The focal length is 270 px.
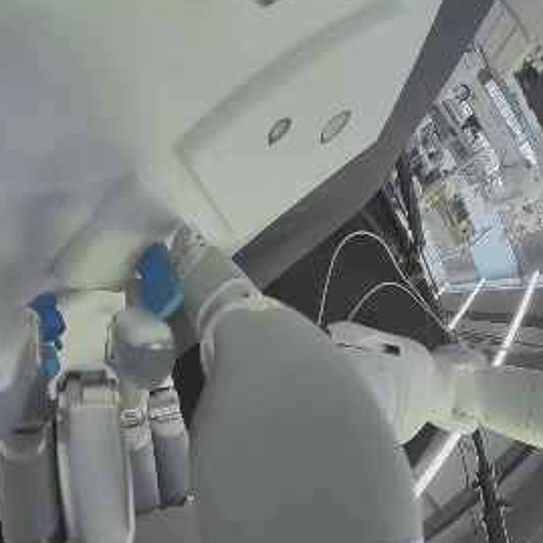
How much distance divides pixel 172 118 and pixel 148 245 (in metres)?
0.056

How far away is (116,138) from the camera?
0.239ft

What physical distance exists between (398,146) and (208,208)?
0.321 m

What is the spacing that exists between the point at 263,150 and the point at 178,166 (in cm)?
4.2

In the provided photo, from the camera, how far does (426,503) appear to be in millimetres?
2599

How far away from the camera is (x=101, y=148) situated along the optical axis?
0.071 metres

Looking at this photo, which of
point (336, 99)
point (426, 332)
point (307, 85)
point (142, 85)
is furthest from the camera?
point (426, 332)

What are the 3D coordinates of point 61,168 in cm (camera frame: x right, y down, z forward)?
(-5.9, -2.8, 6.3)

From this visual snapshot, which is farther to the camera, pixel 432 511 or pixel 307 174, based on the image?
pixel 432 511

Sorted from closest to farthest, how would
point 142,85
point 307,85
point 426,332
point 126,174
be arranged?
point 142,85 < point 126,174 < point 307,85 < point 426,332

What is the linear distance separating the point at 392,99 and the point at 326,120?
0.092 metres

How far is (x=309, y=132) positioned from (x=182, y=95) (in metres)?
0.081

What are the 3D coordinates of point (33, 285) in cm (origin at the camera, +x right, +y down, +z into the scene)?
(-9.8, 0.0, 8.5)

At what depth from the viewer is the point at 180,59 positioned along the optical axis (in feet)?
0.228

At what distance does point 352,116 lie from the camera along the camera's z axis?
16.4cm

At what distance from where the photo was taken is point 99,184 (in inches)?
3.18

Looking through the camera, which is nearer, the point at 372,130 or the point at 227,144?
the point at 227,144

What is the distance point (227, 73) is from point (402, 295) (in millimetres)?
723

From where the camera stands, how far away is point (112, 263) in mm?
109

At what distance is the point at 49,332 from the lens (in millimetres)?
93

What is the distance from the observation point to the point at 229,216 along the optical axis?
163 mm

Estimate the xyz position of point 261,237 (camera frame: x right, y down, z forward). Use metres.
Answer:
(-0.010, -0.027, 0.275)

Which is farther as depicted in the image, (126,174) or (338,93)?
(338,93)
